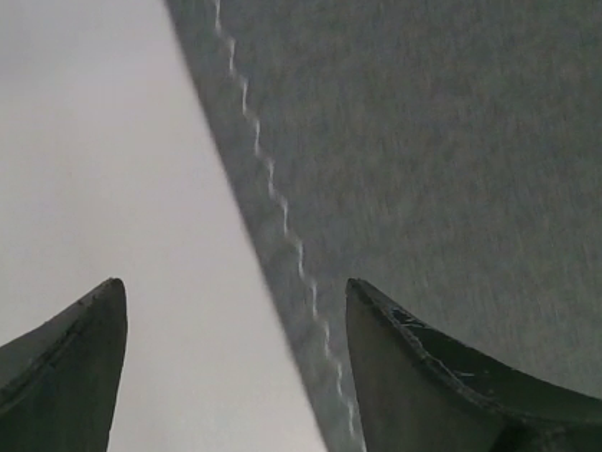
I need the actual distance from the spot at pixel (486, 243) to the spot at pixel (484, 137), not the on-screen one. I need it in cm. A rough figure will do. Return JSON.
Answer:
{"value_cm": 6}
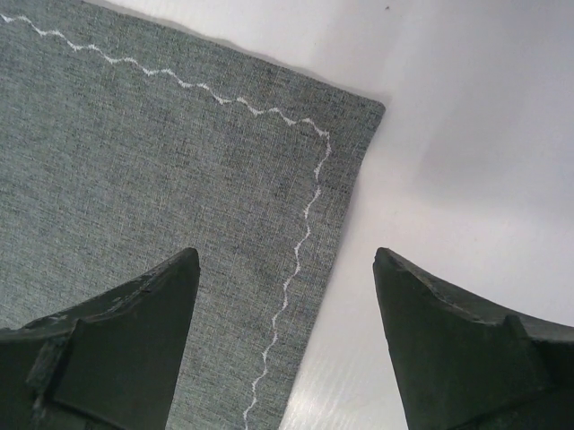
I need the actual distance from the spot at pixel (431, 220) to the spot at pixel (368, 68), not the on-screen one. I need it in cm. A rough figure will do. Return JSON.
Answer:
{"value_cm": 8}
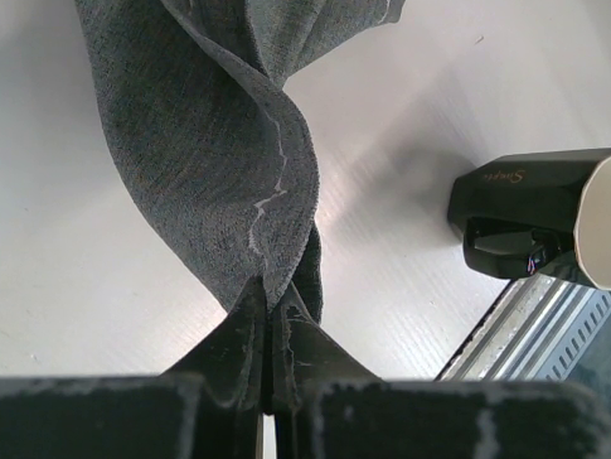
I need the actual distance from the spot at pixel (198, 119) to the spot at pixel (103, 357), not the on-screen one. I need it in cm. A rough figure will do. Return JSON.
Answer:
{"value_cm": 14}
